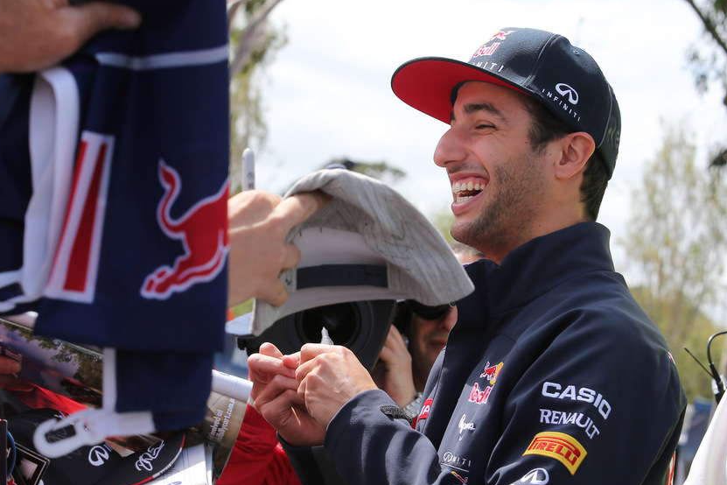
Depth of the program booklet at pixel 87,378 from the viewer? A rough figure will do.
Around 1.31 metres
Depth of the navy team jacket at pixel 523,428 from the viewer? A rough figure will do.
Around 1.27 metres
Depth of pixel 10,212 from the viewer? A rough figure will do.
Around 0.99 metres
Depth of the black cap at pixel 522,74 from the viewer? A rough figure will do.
Around 1.50 metres
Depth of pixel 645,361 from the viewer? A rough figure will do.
Around 1.29 metres
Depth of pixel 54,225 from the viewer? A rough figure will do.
Around 0.97 metres
